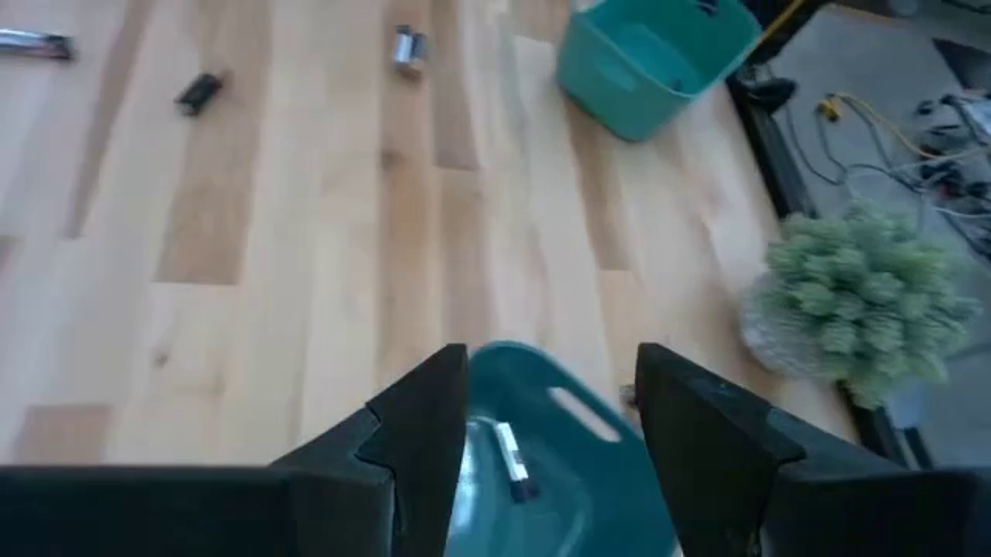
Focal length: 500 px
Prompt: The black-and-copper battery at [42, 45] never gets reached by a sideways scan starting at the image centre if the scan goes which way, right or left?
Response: right

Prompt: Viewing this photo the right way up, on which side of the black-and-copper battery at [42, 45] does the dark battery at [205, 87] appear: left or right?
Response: right

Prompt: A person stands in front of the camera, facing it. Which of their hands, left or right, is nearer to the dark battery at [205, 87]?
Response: right

